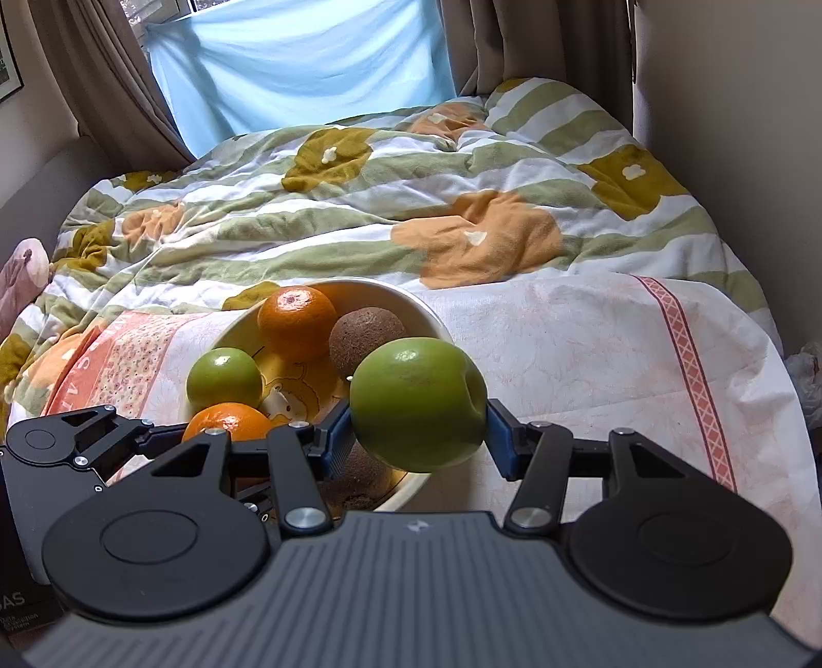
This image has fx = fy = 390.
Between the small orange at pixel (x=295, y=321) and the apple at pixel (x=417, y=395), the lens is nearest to the apple.
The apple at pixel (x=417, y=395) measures 4 centimeters across.
